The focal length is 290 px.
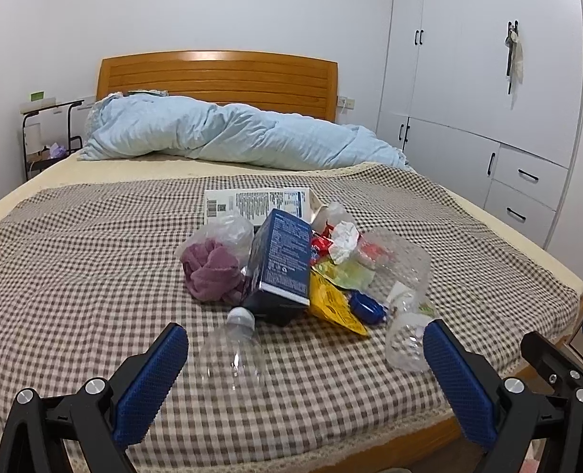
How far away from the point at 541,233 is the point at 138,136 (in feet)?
6.027

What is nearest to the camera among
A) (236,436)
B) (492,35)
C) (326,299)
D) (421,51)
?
(236,436)

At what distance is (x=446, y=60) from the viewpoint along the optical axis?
142.6 centimetres

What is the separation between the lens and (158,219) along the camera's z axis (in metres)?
0.554

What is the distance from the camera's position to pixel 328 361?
0.286 meters

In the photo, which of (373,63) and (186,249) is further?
(373,63)

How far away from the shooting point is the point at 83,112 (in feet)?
5.230

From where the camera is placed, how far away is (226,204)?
0.500 meters

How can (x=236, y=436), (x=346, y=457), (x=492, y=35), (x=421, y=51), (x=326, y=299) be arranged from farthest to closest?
(x=421, y=51), (x=492, y=35), (x=326, y=299), (x=346, y=457), (x=236, y=436)

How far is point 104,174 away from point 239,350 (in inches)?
37.31

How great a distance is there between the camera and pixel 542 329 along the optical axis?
341 millimetres

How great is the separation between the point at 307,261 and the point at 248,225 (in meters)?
0.099

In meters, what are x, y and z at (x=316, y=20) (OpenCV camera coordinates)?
(0.173, -1.679, 1.807)

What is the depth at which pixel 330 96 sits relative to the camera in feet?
6.705

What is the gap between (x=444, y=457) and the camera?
516 millimetres

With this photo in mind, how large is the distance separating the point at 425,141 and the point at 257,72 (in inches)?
49.96

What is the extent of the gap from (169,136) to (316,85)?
4.410ft

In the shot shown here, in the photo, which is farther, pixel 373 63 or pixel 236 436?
pixel 373 63

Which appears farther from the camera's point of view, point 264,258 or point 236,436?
point 264,258

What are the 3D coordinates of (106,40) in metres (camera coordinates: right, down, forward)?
(-1.352, -1.419, 1.437)

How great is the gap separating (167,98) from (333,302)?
4.146 feet

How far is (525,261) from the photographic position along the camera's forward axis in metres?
0.530

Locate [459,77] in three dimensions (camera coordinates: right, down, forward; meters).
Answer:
(0.995, -0.970, 1.359)
